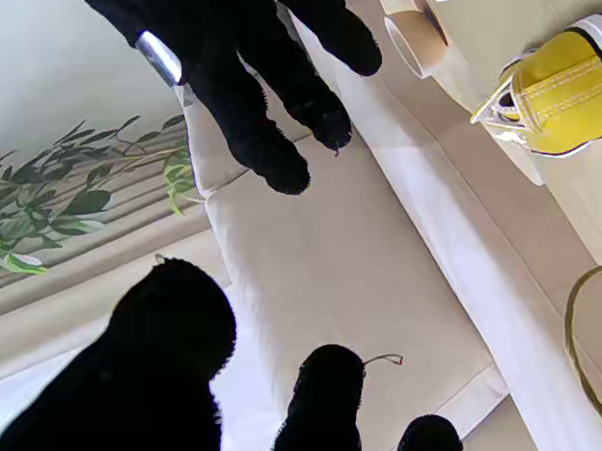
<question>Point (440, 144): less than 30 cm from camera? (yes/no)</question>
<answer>No</answer>
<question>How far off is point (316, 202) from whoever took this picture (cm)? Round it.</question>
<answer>60 cm</answer>
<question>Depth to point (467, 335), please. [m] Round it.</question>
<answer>0.50 m</answer>
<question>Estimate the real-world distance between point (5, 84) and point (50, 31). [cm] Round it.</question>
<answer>13 cm</answer>
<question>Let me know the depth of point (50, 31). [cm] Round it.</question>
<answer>101 cm</answer>
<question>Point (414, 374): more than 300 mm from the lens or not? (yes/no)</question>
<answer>Yes</answer>
